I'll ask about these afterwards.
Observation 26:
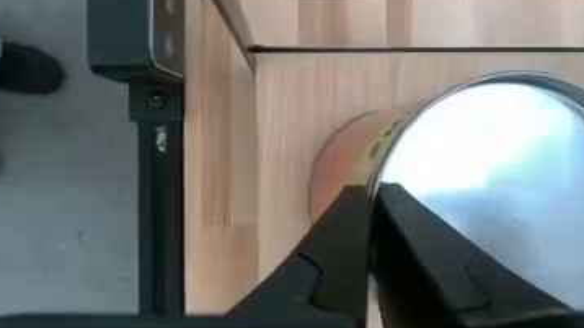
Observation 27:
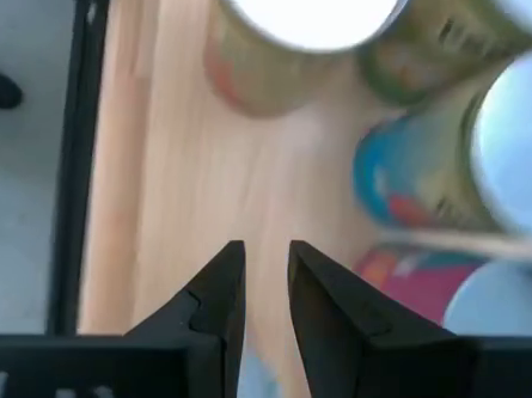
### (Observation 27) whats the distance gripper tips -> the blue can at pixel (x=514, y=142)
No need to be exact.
Around 9 cm to the blue can at pixel (x=514, y=142).

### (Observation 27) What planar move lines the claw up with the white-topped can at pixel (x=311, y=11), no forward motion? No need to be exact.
The move is 1 cm right and 7 cm up.

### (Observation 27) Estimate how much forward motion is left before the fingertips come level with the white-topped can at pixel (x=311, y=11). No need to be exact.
Roughly 4 cm ahead of the tips.

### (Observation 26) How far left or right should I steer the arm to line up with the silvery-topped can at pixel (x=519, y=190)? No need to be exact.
Best guess: 4 cm right.

